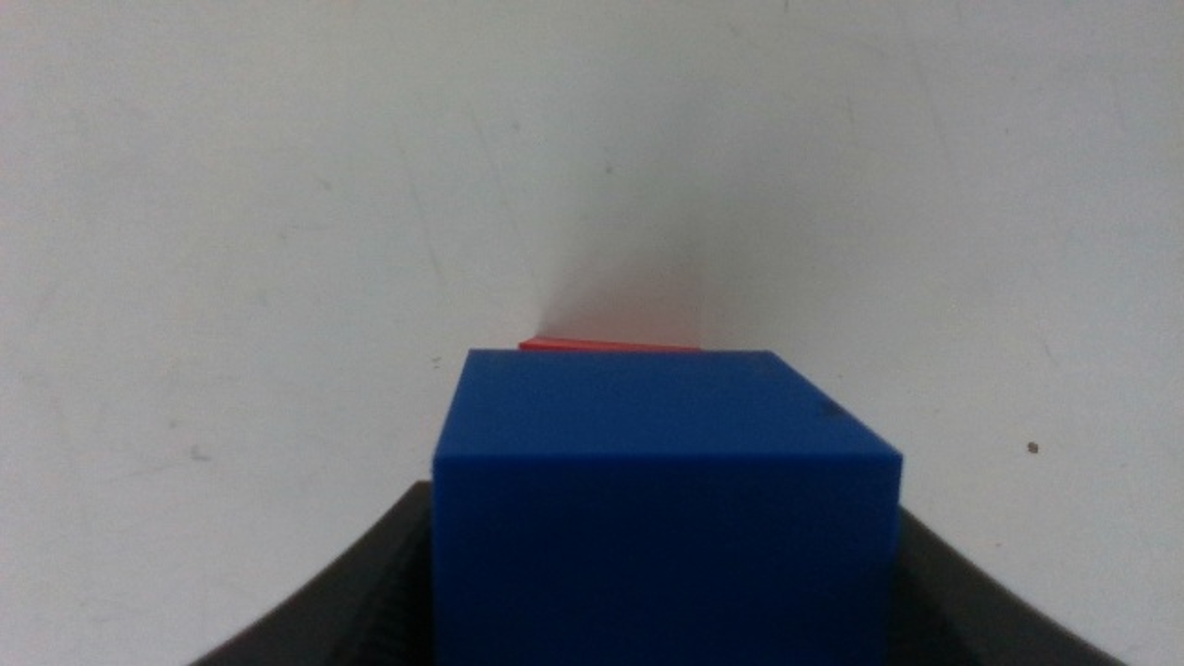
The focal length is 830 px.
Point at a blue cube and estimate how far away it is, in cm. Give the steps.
Location: (668, 491)
Endpoints: (433, 507), (896, 507)
Apparent size = 896 - 433 = 463 px
Actual size ≈ 5.6 cm
Depth = focal length × actual size / apparent size = 830 × 5.6 / 463 = 10.0 cm
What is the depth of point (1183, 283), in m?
0.252
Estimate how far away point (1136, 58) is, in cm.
25.2
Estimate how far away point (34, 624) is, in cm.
23.0
